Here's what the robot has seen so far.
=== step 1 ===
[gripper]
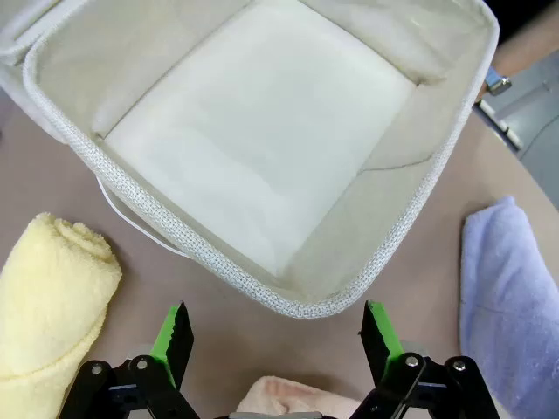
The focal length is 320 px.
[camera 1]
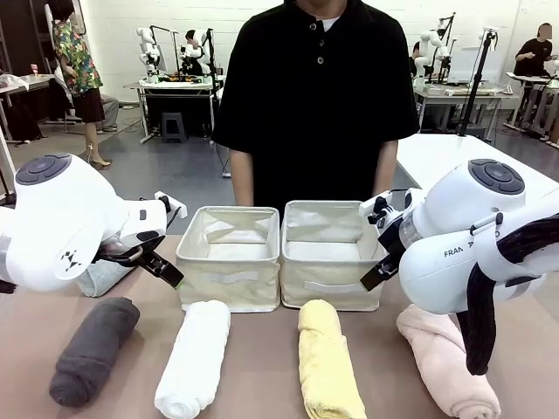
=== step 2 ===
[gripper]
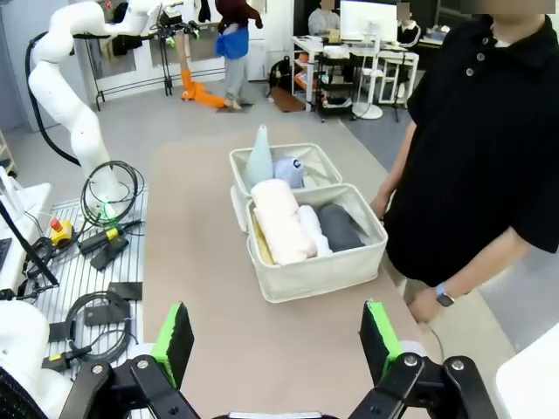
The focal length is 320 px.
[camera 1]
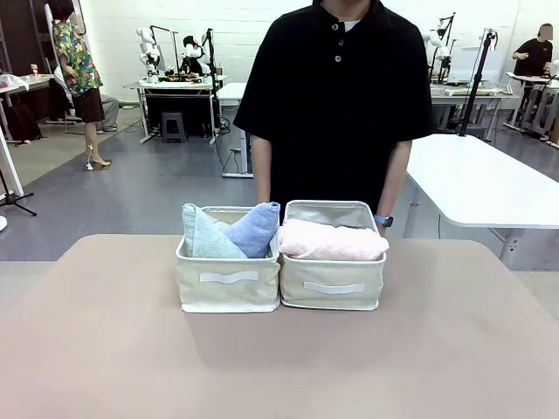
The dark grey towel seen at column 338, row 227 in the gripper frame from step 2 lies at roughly 77 cm from the camera.
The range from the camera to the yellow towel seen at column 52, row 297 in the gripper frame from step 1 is 16 cm.
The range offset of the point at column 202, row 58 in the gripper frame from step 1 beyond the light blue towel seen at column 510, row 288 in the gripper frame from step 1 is 7 cm.
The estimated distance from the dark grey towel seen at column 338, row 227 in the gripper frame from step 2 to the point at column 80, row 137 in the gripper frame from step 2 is 84 cm.
